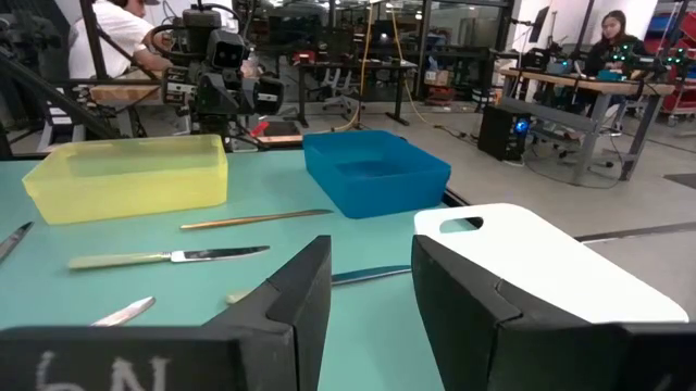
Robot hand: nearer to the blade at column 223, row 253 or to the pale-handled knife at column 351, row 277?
The pale-handled knife.
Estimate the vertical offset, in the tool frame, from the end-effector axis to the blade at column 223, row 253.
15.9 cm down.
